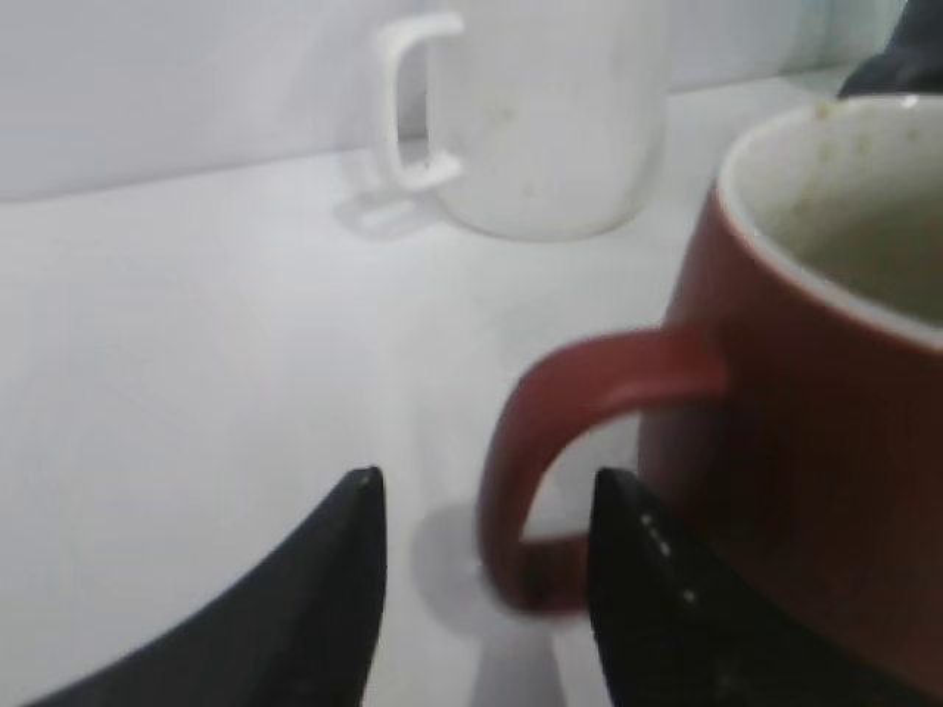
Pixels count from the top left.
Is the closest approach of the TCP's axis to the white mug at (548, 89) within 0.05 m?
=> No
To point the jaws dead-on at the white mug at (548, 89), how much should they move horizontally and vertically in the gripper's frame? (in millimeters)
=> 20 mm to the right and 64 mm up
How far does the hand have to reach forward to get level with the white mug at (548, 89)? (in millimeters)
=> About 141 mm
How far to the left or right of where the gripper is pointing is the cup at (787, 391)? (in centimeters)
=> 4.0 cm to the right
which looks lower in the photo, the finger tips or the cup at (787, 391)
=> The finger tips
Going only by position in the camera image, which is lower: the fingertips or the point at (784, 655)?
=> The point at (784, 655)
